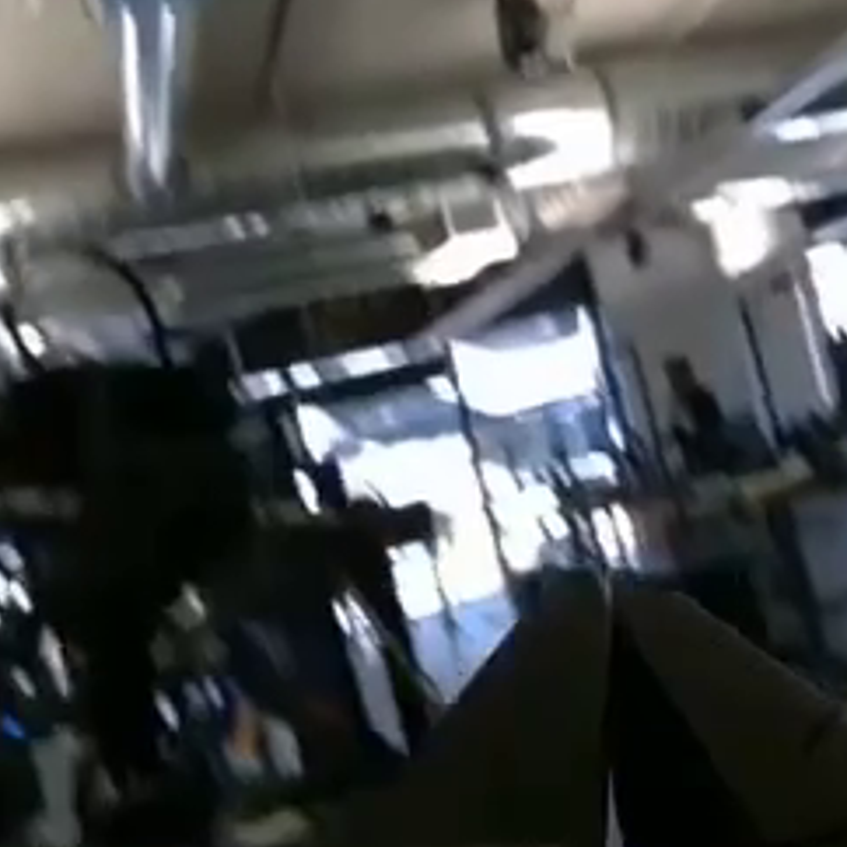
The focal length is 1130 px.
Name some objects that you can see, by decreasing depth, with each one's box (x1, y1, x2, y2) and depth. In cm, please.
- ceiling light: [410, 228, 518, 287]; 535.5 cm
- ceiling light: [693, 196, 784, 280]; 534.8 cm
- ceiling light: [504, 108, 616, 189]; 483.9 cm

